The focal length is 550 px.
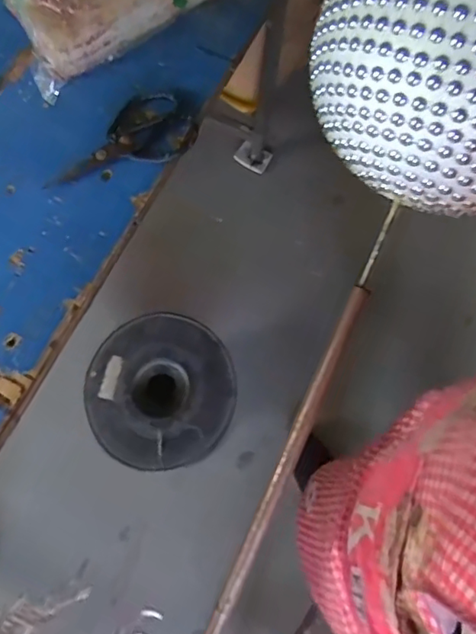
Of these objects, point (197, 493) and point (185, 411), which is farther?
point (197, 493)

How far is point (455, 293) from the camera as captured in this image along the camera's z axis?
1.652 meters

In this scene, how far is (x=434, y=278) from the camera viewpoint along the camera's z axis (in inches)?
64.41

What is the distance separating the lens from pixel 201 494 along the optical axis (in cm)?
123.9

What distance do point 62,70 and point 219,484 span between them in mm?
907

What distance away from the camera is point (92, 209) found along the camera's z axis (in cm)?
59.7

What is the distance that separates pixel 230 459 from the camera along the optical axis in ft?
4.119

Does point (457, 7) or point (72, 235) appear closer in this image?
point (457, 7)

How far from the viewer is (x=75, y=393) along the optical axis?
1.213 meters

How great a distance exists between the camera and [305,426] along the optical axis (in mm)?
392

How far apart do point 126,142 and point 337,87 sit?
0.376 metres

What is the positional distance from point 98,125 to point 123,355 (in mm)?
588

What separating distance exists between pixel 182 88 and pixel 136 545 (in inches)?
36.48

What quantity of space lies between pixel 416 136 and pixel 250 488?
1065 mm

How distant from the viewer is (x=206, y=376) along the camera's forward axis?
3.691 ft

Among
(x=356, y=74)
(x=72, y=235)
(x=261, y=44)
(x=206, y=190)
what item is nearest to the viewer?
(x=356, y=74)

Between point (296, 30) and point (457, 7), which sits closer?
point (457, 7)

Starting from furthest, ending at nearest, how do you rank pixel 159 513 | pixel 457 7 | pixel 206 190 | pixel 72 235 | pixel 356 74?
pixel 206 190 > pixel 159 513 > pixel 72 235 > pixel 356 74 > pixel 457 7

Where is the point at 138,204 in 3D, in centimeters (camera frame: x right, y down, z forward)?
(-11.3, -12.8, 60.7)

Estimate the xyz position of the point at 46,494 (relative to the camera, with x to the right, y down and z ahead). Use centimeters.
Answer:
(-38.1, 34.1, 118.2)

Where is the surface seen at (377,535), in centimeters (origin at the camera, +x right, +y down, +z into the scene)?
(11.9, 18.0, 51.7)

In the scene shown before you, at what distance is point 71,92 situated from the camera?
25.12 inches

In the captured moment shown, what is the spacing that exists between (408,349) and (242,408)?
2.456 ft
